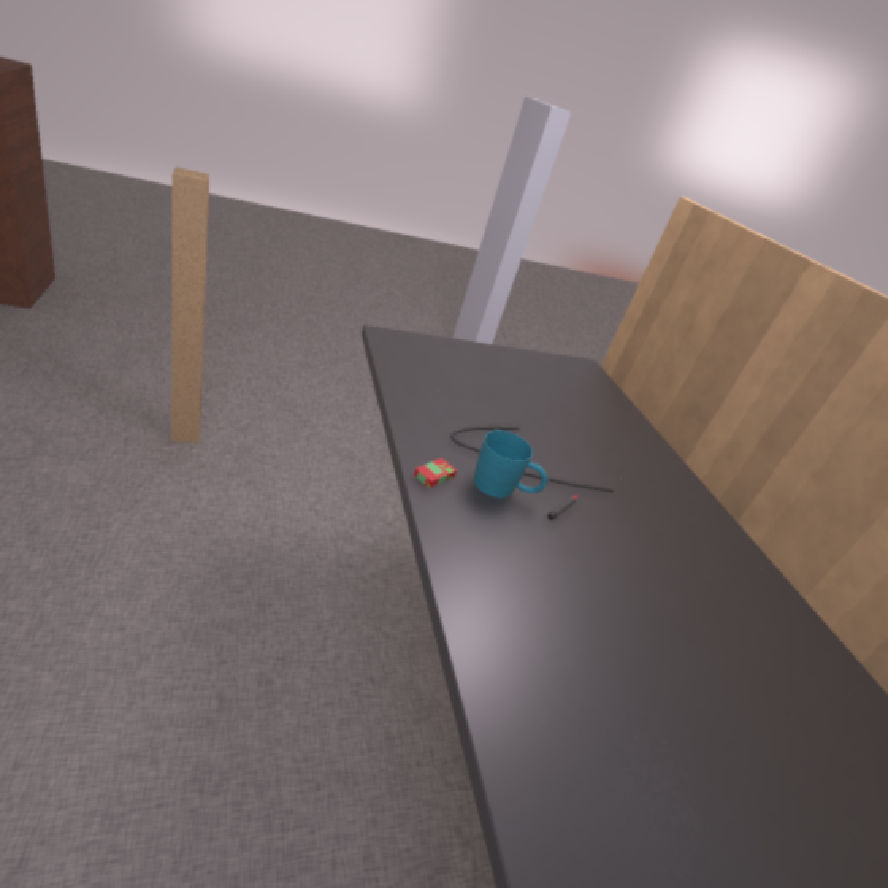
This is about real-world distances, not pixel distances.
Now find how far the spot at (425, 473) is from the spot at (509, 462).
13.8 cm
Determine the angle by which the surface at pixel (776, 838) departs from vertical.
90°
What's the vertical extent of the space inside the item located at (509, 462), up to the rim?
7.7 cm
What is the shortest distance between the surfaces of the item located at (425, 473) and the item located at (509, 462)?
3.2 cm
